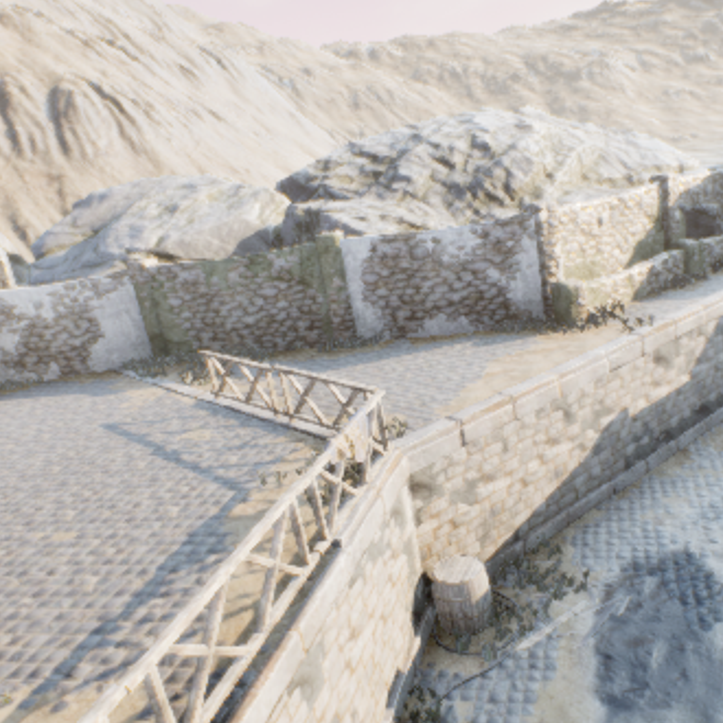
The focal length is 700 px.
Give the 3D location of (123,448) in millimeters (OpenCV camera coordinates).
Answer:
(-4931, 1876, 15350)

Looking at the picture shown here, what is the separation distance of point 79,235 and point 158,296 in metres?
7.53

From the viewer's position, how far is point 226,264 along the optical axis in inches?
852

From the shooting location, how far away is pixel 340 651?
29.2ft

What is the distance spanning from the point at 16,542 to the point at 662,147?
1173 inches

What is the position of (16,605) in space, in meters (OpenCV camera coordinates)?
(-4.47, 3.23, 9.56)

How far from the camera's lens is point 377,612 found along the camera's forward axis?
1026 cm

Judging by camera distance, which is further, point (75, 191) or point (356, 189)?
point (75, 191)

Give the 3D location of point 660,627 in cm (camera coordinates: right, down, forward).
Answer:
(504, 449, 1106)

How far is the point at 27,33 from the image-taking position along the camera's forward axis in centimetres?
5834

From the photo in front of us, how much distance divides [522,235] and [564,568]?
9121 mm

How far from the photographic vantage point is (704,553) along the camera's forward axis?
1280cm

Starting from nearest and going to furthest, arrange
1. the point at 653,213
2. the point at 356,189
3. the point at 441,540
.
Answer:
the point at 441,540
the point at 653,213
the point at 356,189

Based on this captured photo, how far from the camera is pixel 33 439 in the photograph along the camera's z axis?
17.3 m

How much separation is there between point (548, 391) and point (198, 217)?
51.5 feet

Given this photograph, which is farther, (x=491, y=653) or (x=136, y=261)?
(x=136, y=261)

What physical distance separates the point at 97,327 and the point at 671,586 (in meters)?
18.7

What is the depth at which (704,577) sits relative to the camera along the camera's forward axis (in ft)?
39.7

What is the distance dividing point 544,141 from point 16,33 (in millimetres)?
46692

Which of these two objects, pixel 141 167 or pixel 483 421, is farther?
pixel 141 167

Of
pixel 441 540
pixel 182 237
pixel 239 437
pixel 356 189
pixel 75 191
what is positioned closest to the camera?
pixel 441 540

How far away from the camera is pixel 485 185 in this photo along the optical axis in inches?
1016

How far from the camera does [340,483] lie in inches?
382
